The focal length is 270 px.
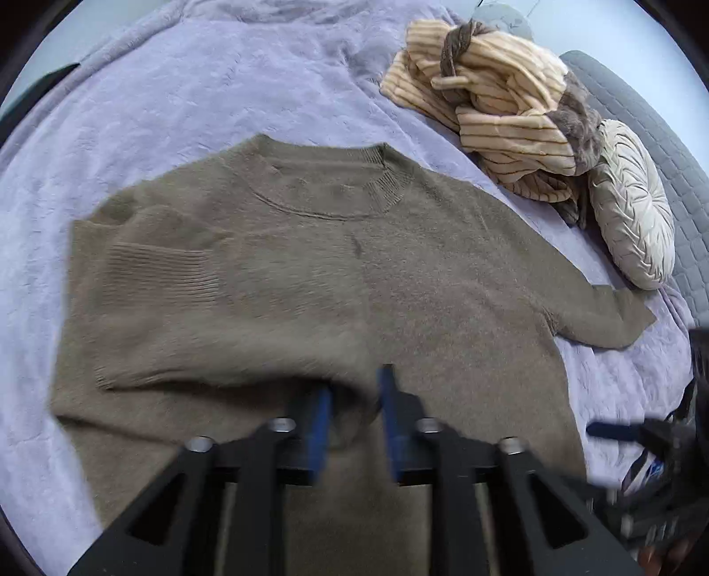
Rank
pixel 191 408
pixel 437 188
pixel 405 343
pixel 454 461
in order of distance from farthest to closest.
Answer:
pixel 437 188
pixel 405 343
pixel 191 408
pixel 454 461

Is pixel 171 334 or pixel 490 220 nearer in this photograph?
pixel 171 334

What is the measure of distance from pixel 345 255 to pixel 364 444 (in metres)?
0.107

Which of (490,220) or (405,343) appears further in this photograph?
(490,220)

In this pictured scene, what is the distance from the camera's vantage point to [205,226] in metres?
0.140

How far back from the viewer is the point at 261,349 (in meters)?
0.104

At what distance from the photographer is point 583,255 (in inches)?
12.23

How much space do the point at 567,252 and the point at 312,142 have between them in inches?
14.24

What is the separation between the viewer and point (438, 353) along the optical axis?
15.5cm

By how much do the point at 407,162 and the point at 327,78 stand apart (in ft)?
0.645

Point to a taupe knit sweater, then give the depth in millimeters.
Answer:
[309, 274], 142 millimeters

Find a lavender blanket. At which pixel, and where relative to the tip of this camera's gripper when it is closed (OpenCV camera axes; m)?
[155,110], offset (-0.242, -0.266, 0.074)

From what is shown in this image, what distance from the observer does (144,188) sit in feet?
0.434

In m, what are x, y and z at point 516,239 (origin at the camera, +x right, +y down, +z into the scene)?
(0.162, -0.059, 0.230)

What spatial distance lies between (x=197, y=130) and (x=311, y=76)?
0.170 meters

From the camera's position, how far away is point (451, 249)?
0.661 feet

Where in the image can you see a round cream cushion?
(633, 208)

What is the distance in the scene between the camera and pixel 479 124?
25.9 centimetres

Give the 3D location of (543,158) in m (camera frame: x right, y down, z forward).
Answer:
(0.219, -0.162, 0.225)

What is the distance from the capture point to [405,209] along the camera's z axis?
0.200 m
